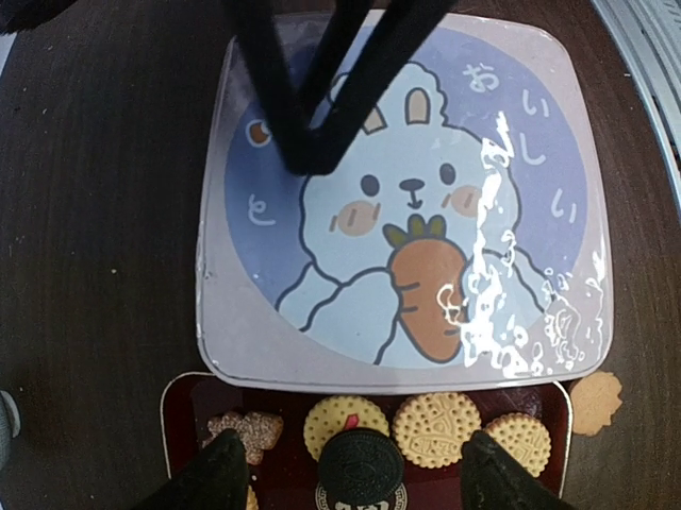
Along the tool's pointing axis, how far past the tip is the red tray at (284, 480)? Answer: Approx. 5.5 cm
My fingers vs the round black sandwich cookie: how far apart, left to right? Answer: Right by 0.4 cm
How far does the arm still need to advance before the fingertips are even with the lid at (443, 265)? Answer: Approx. 5.8 cm
How far ahead along the tool axis is the round black sandwich cookie from the TCP? Answer: Approx. 4.7 cm
How far sideways must you move the gripper to be aligned with the lid? Answer: Right by 3.4 cm
